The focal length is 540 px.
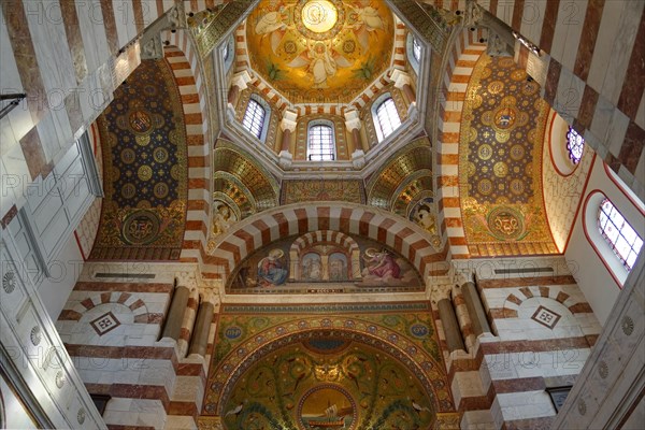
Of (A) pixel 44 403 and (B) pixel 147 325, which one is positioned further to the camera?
(B) pixel 147 325

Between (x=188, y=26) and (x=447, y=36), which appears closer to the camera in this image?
(x=188, y=26)

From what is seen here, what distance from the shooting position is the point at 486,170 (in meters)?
11.4

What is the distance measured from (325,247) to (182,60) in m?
5.04

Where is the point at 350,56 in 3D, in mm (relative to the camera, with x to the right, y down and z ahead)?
(887, -4939, 16734)

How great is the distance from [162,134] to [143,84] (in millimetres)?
1084

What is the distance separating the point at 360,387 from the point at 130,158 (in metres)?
6.45

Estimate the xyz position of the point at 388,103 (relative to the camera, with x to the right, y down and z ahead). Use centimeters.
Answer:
(190, -320, 1545)

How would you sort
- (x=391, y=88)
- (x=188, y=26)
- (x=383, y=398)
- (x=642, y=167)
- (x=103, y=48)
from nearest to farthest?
(x=642, y=167), (x=103, y=48), (x=188, y=26), (x=383, y=398), (x=391, y=88)

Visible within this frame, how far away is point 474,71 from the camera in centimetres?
1041

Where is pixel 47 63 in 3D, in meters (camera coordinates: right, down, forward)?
(-2.49, -1.37, 4.88)

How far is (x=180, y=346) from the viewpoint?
9.29m

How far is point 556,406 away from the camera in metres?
8.13

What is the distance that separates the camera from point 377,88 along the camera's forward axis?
15.8 metres

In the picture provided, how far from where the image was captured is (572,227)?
10.2 metres

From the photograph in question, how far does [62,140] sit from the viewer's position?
5.22m

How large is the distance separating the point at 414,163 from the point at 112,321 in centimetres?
747

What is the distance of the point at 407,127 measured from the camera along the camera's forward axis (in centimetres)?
1305

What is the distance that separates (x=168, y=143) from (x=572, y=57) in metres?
8.15

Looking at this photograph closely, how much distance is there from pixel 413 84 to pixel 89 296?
381 inches

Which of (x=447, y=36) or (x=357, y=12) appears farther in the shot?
(x=357, y=12)

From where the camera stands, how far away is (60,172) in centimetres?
755

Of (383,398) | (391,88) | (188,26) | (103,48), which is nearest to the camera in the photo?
(103,48)
